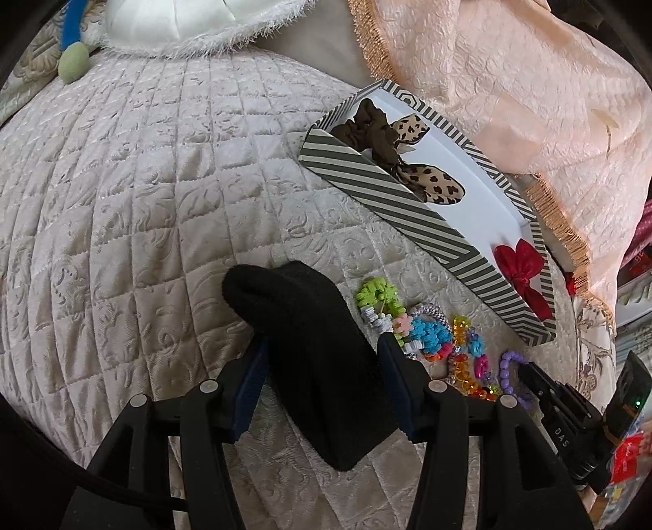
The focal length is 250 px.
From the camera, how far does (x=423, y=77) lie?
0.830 ft

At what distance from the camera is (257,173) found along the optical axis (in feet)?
0.532

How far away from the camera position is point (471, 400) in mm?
69

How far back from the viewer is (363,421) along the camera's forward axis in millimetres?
108

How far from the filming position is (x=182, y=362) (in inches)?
3.91

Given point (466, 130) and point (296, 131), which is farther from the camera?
point (466, 130)

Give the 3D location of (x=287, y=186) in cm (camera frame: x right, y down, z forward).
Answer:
(-2.8, -6.1, 16.7)

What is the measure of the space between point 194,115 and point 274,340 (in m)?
0.199

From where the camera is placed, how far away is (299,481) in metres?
0.094

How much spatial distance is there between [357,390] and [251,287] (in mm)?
70

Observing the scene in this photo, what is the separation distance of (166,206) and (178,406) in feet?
0.382

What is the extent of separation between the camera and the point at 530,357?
21.7 centimetres

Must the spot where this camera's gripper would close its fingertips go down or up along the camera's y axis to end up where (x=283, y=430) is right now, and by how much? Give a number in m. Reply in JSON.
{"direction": "down", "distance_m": 0.042}

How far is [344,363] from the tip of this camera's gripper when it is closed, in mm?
22

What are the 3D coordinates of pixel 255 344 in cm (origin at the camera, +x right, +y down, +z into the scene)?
(-3.1, 3.1, 10.3)

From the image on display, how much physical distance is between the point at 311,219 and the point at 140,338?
12.6cm

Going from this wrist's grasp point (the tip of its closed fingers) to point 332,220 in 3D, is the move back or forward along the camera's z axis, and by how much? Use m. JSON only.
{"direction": "forward", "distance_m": 0.039}

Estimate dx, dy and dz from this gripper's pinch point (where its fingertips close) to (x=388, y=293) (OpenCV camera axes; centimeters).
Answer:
(3.9, -2.2, 2.2)

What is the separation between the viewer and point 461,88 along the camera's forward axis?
261 millimetres

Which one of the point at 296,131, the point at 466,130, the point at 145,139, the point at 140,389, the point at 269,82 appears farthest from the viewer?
the point at 466,130

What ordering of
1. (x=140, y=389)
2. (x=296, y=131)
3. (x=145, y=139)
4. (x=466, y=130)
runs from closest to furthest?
(x=140, y=389) < (x=145, y=139) < (x=296, y=131) < (x=466, y=130)

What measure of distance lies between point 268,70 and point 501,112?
34.0 cm

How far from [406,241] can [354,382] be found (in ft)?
0.401

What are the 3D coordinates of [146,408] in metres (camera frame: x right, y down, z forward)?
(-0.058, 0.043, 0.056)

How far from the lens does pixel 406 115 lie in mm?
289

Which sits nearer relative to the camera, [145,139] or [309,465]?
[309,465]

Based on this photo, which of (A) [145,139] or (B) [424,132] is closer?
(A) [145,139]
